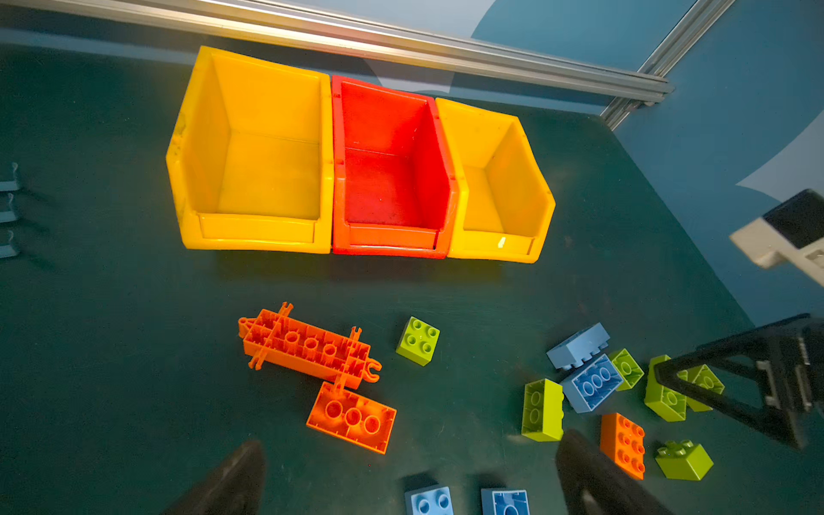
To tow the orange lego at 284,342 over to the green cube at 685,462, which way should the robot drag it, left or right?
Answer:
right
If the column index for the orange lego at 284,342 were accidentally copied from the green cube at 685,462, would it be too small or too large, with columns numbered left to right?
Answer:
too large
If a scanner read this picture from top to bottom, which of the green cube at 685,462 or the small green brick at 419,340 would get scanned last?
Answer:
the green cube
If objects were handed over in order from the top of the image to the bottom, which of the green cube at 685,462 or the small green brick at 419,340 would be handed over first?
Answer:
the small green brick
